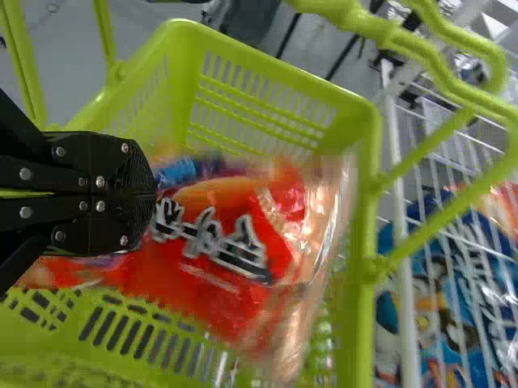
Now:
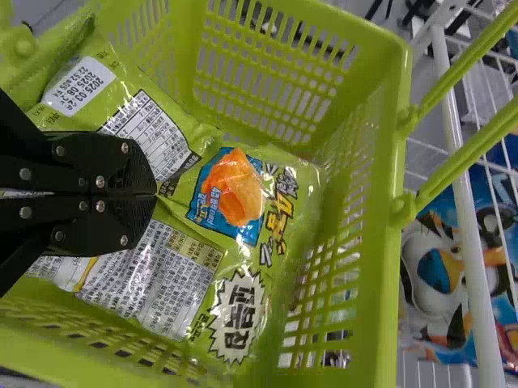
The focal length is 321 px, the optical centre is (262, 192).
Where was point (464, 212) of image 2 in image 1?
[403, 271]
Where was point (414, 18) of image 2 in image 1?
[385, 60]
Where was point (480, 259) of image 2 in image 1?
[413, 316]
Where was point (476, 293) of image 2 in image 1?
[408, 346]
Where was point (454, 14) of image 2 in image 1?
[405, 88]
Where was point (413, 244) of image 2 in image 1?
hidden
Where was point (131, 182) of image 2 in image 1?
on the gripper
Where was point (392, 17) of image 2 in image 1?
[366, 58]
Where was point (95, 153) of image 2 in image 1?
on the gripper
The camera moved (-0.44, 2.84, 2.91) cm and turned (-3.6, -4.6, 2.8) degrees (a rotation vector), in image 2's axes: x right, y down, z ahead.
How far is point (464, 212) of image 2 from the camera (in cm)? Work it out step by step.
In image 1: (403, 271)
Lens distortion: small
Corrected for the turn = (403, 271) rotated by (3.6, 4.6, -2.8) degrees = (436, 245)
Disparity in y = 245 − 212 = 33 px
Pixels from centre = 245 − 192 = 53 px
Depth = (focal length × move down − pixels from centre × move ahead) / disparity = (321 × 2.84 − 53 × 2.91) / 33 = (911.64 − 154.23) / 33 = 757.41 / 33 = 23.0 cm
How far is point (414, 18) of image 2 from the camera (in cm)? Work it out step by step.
In image 1: (385, 60)
Lens distortion: small
Corrected for the turn = (385, 60) rotated by (3.6, 4.6, -2.8) degrees = (412, 24)
Disparity in y = 24 − 18 = 6 px, too small to triangulate
Depth by eye ≈ 219.6 cm
